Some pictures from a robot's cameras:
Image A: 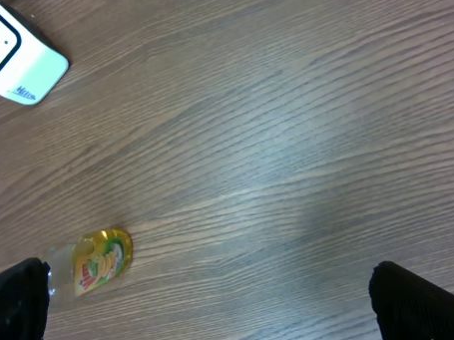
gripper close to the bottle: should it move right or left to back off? right
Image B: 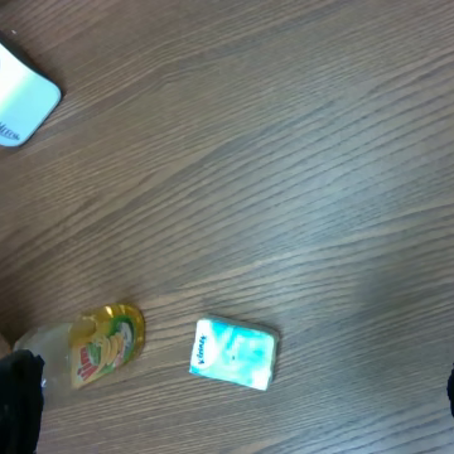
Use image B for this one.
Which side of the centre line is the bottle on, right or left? left
